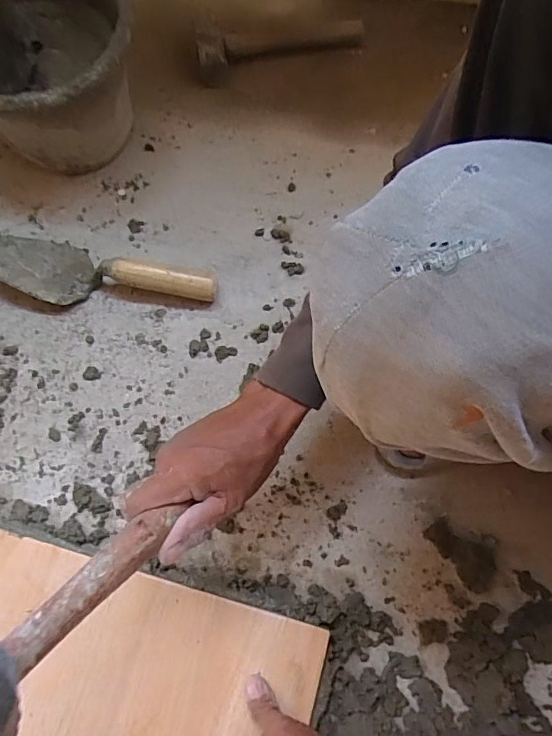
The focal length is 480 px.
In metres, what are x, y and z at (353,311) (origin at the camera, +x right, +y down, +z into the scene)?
(0.028, -0.019, 0.177)

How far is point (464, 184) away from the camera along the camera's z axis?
0.160m

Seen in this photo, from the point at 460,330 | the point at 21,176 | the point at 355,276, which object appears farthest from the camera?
the point at 21,176

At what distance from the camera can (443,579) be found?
48.4cm

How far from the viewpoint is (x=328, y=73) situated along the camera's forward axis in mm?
766

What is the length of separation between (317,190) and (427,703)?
0.621 m

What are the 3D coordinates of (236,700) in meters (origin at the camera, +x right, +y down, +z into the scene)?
(-0.036, 0.309, 0.416)

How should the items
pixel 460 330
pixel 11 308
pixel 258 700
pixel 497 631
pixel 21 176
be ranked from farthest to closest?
pixel 21 176 → pixel 11 308 → pixel 497 631 → pixel 258 700 → pixel 460 330

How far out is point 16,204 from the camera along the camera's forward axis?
692mm

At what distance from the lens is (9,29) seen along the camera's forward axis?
70.4 centimetres

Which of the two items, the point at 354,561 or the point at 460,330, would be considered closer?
the point at 460,330

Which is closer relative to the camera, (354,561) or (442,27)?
(354,561)

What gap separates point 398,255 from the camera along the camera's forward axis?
165mm

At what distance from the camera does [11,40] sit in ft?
2.356

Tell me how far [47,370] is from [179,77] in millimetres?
459

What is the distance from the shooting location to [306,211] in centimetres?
66.8

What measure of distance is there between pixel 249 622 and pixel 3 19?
32.10 inches

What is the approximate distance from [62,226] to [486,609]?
690mm

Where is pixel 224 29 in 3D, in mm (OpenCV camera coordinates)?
(-72, -479, 748)

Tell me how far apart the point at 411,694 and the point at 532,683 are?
12.0cm

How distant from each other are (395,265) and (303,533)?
1.326 feet

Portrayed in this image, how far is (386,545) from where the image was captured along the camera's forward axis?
1.640 ft

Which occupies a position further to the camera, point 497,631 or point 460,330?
point 497,631
